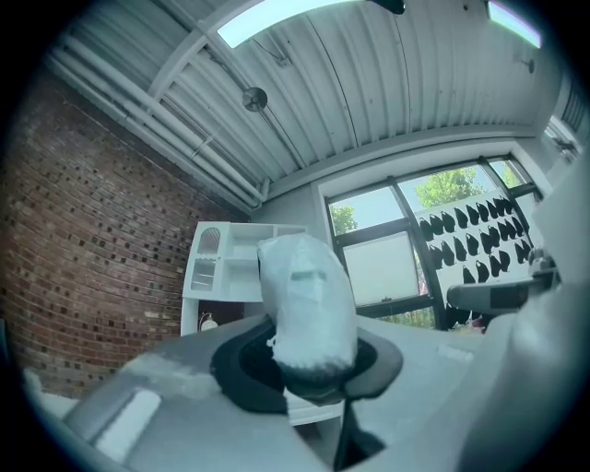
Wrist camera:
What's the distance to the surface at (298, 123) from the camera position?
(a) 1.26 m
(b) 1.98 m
(a)

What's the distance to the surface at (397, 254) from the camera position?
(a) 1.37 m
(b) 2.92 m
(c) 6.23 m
(a)

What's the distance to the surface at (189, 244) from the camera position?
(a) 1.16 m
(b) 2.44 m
(a)

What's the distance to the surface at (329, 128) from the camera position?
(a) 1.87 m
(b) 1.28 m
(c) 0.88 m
(b)

